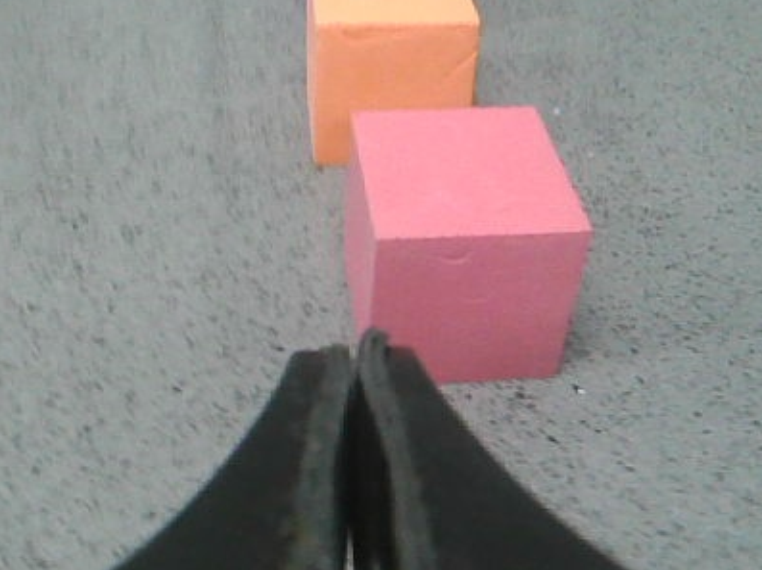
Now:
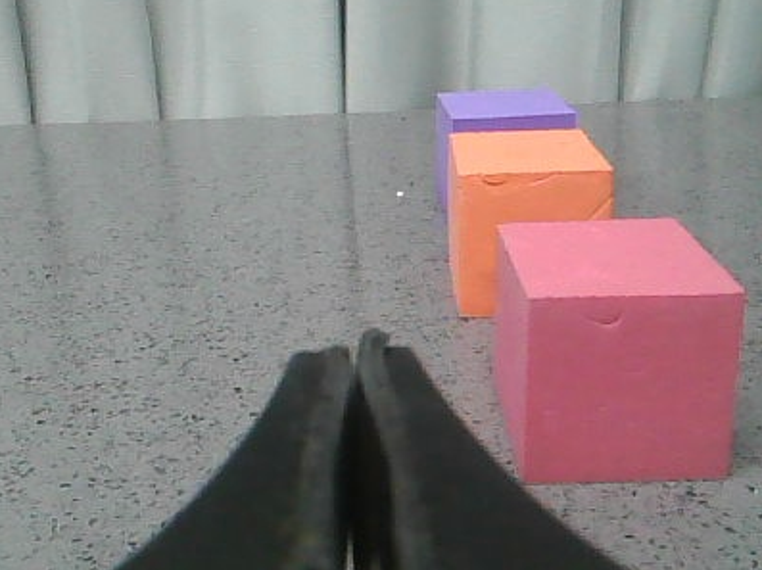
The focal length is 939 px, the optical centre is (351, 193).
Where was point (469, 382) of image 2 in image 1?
[319, 254]
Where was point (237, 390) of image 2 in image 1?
[77, 269]
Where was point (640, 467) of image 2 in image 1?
[476, 371]
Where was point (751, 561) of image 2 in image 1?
[567, 477]
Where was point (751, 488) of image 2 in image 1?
[576, 388]
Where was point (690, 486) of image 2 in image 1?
[520, 386]
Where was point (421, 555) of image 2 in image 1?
on the gripper
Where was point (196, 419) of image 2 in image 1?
[32, 306]
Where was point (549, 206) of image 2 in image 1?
[412, 60]
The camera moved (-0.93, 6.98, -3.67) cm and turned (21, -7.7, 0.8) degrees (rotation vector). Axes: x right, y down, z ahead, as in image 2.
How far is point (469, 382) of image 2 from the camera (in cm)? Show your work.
In image 1: (319, 254)
Lens distortion: small
Corrected for the turn = (319, 254) rotated by (-21, 7.7, -0.8) degrees = (454, 627)
Shift in y = 627 - 382 = 245 px
Pixels from centre = 627 - 193 = 434 px
Depth = (focal length * move down - pixels from centre * move ahead) / shift = (939 * 6.98 - 434 * (-3.67)) / 245 = (6554.22 - (-1592.78)) / 245 = 8147 / 245 = 33.3 cm
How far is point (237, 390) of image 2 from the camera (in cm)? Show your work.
In image 1: (77, 269)
Lens distortion: small
Corrected for the turn = (77, 269) rotated by (-21, 7.7, -0.8) degrees = (194, 639)
Shift in y = 639 - 390 = 249 px
Pixels from centre = 639 - 193 = 446 px
Depth = (focal length * move down - pixels from centre * move ahead) / shift = (939 * 6.98 - 446 * (-3.67)) / 249 = (6554.22 - (-1636.82)) / 249 = 8191.04 / 249 = 32.9 cm
